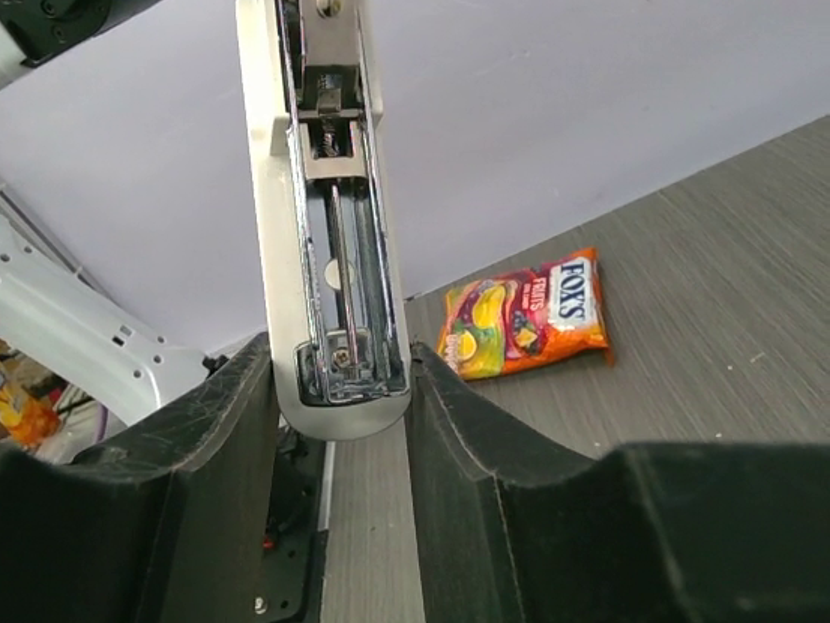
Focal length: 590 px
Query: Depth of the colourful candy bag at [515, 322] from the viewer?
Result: Roughly 49.6 centimeters from the viewpoint.
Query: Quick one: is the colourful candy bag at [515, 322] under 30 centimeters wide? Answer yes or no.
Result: Yes.
